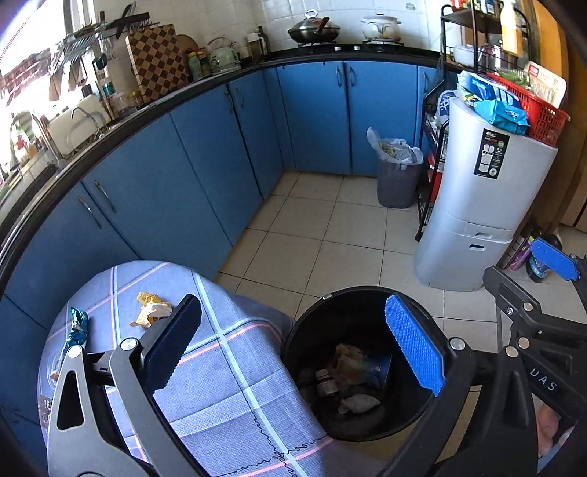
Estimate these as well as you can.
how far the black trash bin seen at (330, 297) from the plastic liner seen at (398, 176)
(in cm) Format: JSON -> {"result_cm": 91.4}
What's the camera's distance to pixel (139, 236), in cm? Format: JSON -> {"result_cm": 59.1}
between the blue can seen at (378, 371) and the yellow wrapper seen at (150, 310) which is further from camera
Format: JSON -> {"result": "blue can"}
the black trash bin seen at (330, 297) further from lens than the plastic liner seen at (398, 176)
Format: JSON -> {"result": false}
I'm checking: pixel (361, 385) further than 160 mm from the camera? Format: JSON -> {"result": true}
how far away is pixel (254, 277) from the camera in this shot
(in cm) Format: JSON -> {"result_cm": 100.8}
